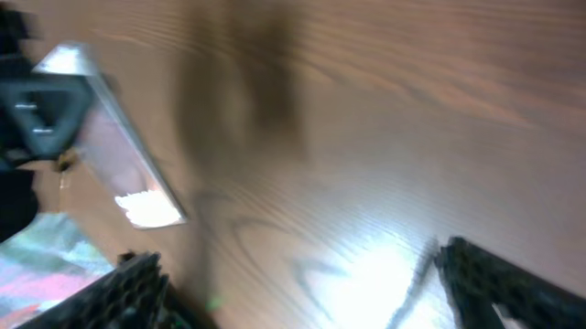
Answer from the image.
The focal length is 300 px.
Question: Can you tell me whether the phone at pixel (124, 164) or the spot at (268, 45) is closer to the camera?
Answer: the phone at pixel (124, 164)

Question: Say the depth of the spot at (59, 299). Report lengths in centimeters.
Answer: approx. 86.1 cm

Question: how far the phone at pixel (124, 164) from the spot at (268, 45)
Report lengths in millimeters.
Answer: approx. 228 mm

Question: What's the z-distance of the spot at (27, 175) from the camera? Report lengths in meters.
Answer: approx. 0.285 m

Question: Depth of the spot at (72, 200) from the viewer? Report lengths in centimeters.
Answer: approx. 71.8 cm

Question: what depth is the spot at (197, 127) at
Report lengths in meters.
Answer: approx. 0.452 m

